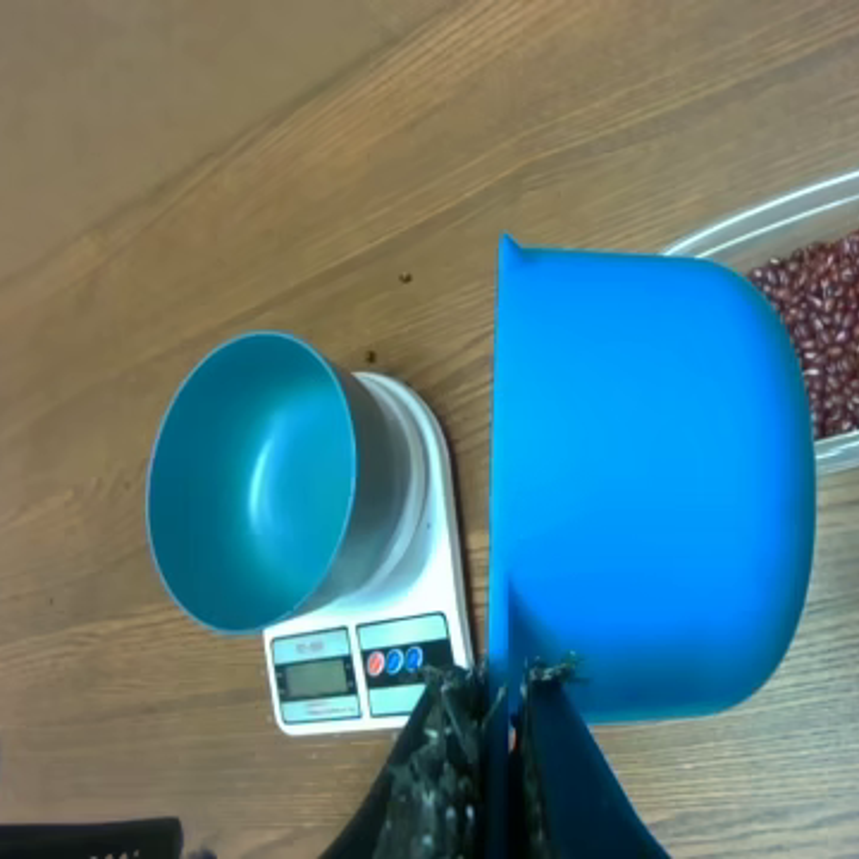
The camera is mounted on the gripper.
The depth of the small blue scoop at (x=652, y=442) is four inches.
